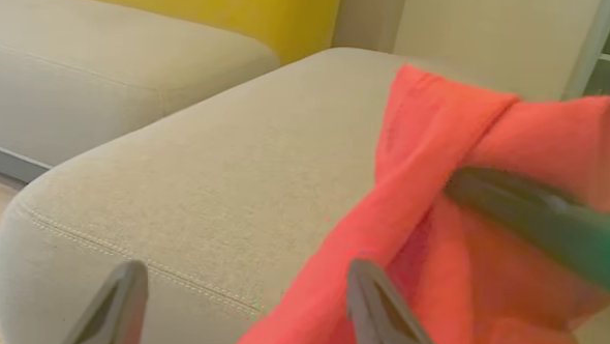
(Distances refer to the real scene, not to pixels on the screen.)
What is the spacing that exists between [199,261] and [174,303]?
44 millimetres

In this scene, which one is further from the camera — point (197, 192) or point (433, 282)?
point (197, 192)

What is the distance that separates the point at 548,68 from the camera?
1.619 metres

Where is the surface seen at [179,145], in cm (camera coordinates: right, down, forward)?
(-16.0, -3.3, 62.6)

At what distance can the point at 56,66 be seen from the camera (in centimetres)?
97.7

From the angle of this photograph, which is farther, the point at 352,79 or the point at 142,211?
the point at 352,79

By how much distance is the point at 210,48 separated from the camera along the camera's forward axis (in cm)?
114.9

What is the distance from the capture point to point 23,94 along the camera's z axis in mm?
1012

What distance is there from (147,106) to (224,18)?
590 millimetres

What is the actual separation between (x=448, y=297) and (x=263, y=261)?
1.060 feet

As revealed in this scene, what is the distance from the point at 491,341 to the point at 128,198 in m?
0.436

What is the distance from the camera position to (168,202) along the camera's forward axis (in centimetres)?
51.8

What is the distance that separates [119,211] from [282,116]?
1.056ft

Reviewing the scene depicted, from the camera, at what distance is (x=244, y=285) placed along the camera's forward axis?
17.51 inches

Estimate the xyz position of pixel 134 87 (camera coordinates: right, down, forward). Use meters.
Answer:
(-0.318, -0.156, 0.925)

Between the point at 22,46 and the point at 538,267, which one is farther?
the point at 22,46

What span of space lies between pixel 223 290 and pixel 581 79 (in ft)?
4.840

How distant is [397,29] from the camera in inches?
67.14

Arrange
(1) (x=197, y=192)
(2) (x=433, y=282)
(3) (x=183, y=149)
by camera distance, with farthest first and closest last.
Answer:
(3) (x=183, y=149)
(1) (x=197, y=192)
(2) (x=433, y=282)

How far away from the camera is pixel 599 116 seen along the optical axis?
0.153m

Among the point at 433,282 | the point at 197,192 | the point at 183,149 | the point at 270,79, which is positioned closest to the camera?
the point at 433,282

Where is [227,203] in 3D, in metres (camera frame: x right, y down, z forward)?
(-0.083, 0.033, 0.522)

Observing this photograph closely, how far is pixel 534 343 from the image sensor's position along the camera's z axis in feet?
0.545
